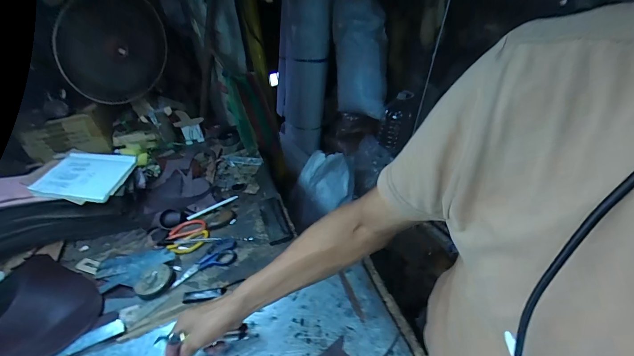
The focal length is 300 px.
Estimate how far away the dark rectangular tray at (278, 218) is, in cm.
76.4
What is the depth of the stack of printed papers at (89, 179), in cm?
79.4
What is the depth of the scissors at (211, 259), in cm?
69.4
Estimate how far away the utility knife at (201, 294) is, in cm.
63.9
